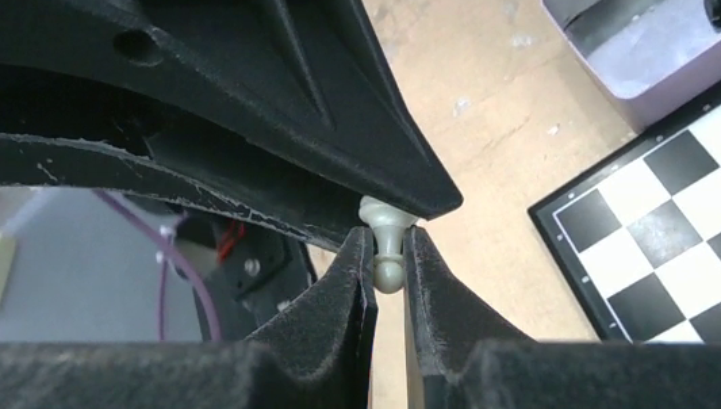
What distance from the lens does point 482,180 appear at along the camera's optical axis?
433 millimetres

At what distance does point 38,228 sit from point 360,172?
2.703 feet

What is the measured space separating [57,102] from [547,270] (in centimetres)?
31.4

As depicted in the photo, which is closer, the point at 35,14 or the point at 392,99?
the point at 35,14

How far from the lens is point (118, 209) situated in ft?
2.25

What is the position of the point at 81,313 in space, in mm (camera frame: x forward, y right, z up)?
(687, -314, -122)

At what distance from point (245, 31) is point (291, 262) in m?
0.38

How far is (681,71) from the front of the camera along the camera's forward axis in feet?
1.05

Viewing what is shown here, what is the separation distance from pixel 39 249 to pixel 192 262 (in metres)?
0.33

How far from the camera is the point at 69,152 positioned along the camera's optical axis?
14.5 centimetres

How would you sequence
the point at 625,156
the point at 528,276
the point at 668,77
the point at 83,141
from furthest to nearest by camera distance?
the point at 528,276
the point at 625,156
the point at 668,77
the point at 83,141

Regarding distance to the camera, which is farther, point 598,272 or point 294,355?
point 598,272

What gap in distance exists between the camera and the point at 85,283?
0.70 meters

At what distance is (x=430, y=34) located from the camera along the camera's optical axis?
51.6 cm

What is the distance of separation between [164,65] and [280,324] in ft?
0.22

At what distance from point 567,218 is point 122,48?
306mm

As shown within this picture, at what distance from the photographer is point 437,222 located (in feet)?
1.46

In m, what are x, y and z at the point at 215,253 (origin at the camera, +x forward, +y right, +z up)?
(0.579, -0.138, -0.047)

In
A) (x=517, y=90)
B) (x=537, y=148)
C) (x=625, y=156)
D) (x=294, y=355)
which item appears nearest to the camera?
(x=294, y=355)

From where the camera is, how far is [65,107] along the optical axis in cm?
14.5

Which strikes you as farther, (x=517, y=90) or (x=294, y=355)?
(x=517, y=90)

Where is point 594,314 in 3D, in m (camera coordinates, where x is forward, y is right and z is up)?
(0.338, 0.137, -0.064)

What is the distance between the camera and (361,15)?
0.16m
